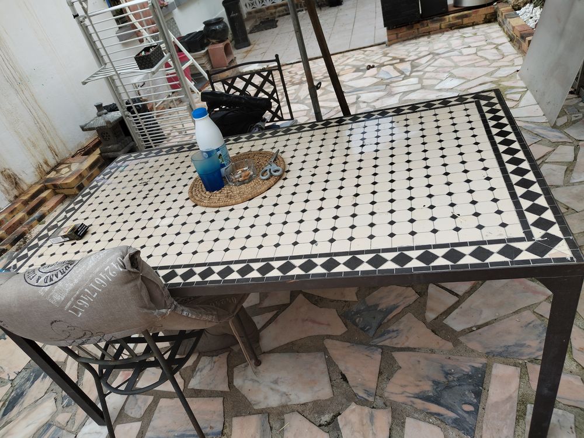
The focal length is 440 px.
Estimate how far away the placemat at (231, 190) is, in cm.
150.1
